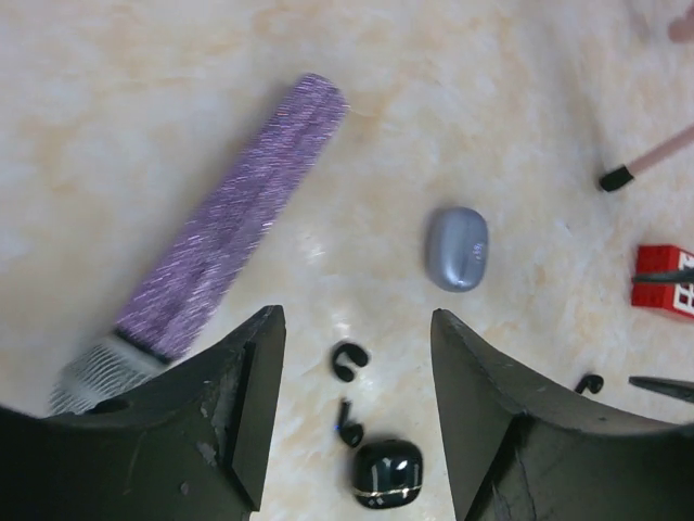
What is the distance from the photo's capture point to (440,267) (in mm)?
339

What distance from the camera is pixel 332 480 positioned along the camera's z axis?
1.051 feet

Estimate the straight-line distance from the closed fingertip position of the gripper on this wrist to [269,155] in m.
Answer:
0.15

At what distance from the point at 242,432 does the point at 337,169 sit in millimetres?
248

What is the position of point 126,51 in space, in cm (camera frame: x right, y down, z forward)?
(-12.6, -11.9, 26.7)

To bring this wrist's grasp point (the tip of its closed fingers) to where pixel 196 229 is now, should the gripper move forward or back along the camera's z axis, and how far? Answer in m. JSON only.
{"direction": "forward", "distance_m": 0.100}

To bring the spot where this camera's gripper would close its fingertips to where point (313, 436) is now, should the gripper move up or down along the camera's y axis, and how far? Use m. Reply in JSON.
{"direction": "down", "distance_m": 0.099}

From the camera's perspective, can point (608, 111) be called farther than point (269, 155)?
Yes

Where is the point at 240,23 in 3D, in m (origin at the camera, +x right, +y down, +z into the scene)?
(-0.068, -0.150, 0.296)

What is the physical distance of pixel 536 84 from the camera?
409 millimetres

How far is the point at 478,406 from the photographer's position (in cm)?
8.8

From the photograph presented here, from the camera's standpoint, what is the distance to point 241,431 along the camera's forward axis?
9.5cm

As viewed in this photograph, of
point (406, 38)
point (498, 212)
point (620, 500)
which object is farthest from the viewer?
point (498, 212)

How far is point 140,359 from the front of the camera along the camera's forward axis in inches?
9.09

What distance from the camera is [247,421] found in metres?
0.10

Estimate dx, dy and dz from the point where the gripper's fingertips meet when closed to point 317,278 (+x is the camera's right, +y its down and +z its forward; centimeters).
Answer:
(-2.2, -0.7, 16.8)

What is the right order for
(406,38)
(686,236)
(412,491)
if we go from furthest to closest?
(686,236) > (406,38) > (412,491)

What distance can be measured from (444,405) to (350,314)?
8.19 inches

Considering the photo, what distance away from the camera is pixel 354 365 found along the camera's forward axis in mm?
327

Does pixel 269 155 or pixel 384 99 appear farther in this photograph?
pixel 384 99

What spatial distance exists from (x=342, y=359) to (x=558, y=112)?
0.982 feet

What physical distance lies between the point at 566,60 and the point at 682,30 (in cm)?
13.5

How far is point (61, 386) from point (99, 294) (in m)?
0.06

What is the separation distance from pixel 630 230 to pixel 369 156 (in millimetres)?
303

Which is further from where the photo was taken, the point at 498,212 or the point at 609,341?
the point at 609,341

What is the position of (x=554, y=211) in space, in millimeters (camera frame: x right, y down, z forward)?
(187, -44, 417)

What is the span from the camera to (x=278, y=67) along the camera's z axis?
30.6 cm
